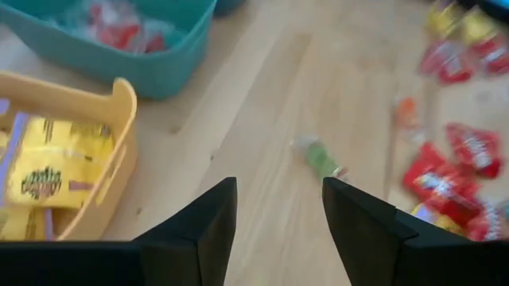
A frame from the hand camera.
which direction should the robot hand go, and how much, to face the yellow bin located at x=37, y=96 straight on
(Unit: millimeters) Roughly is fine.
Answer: left by 205mm, up by 19mm
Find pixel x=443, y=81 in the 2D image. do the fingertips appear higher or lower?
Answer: lower
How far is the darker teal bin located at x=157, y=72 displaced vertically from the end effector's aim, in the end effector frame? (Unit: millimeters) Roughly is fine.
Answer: up by 37mm
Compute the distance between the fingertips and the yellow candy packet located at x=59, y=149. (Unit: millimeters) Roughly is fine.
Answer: 198mm
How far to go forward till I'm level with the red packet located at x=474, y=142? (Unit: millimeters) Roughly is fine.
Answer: 224mm
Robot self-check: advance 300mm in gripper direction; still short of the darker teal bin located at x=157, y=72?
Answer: no
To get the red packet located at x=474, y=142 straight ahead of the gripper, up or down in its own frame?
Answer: down
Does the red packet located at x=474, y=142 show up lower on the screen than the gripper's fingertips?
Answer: no
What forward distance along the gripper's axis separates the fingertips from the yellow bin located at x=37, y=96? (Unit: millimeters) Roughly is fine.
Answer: 130mm
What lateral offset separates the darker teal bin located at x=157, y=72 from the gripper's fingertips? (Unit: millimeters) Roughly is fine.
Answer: left by 103mm
